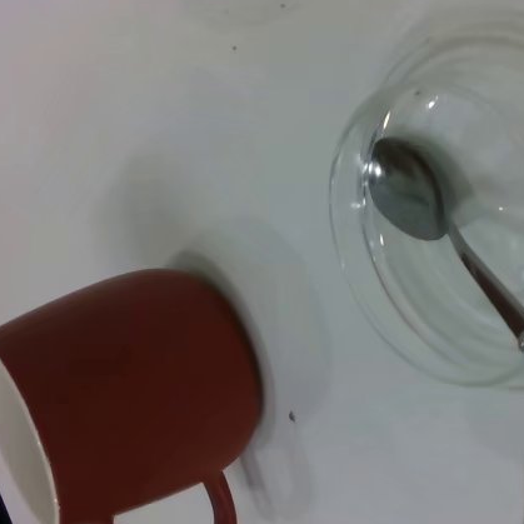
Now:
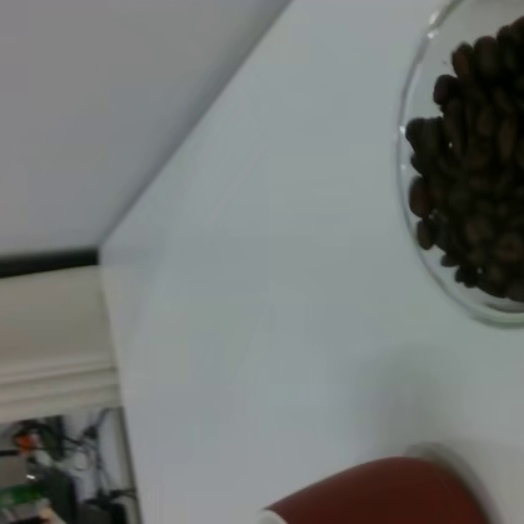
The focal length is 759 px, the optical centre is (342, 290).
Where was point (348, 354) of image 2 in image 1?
[95, 196]
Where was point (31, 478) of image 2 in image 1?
out of view
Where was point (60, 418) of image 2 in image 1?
out of view
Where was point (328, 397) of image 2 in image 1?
[93, 255]
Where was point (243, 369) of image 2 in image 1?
[25, 267]
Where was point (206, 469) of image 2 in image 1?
hidden
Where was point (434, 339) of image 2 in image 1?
[153, 135]
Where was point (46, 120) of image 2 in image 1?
out of view
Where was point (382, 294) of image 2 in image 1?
[103, 110]
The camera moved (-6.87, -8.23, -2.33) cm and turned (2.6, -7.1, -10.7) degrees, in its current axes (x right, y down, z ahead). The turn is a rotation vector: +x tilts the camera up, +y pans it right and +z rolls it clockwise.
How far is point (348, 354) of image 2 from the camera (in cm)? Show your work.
Match in image 1: (95, 196)
Lens distortion: small
With the camera's turn undone = (95, 196) rotated by (-2.6, 7.1, 10.7) degrees = (214, 199)
Parallax in y = 199 − 354 = -155 px
Pixels from centre = 199 − 290 = -91 px
Depth = (focal length × move down − pixels from centre × move ahead) ÷ parallax = (759 × (-8.23) − (-91) × (-2.33)) ÷ (-155) = (-6246.57 − 212.03) ÷ (-155) = -6458.6 ÷ (-155) = 41.7 cm
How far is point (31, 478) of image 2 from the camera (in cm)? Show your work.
Match in image 1: out of view, so can't triangulate
Depth by eye ≈ 213.4 cm
